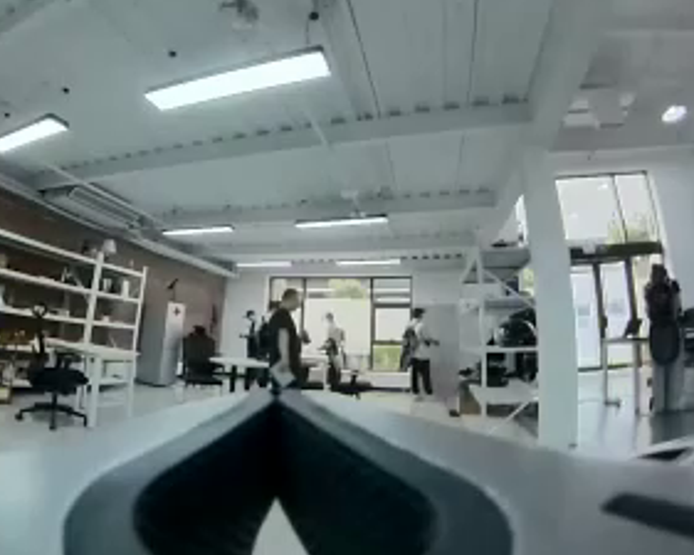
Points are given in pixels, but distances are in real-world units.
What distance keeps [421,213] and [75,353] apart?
4.11m

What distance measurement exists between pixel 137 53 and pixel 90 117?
44.39 inches

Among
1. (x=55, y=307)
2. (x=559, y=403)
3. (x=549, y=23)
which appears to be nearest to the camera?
(x=549, y=23)

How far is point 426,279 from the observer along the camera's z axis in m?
5.06

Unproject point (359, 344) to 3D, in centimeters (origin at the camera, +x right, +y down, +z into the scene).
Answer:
(16.6, 86.6, 491.3)

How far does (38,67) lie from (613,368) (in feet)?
26.53

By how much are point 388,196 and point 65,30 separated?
3.67 metres

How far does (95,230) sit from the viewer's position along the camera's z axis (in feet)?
13.77

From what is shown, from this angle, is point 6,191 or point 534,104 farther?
point 6,191

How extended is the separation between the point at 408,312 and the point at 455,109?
290.0cm

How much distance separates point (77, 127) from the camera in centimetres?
271.6

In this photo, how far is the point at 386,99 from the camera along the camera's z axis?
260.4 centimetres

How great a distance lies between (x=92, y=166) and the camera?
341.7 centimetres

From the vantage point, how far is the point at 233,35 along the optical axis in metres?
1.87

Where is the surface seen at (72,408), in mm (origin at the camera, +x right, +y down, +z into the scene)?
(-2567, 1380, 3004)

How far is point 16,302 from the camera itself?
3183mm

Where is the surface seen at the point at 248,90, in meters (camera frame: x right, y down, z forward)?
(-0.525, -1.027, 1.819)

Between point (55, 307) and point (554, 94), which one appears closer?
point (554, 94)

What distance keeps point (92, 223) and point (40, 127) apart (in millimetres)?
2391

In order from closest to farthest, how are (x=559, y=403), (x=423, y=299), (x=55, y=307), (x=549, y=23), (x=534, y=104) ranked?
(x=549, y=23)
(x=534, y=104)
(x=559, y=403)
(x=55, y=307)
(x=423, y=299)

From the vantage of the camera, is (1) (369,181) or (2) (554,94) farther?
(1) (369,181)

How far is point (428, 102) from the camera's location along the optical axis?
263.3 centimetres

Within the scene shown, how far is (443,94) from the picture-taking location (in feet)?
8.32
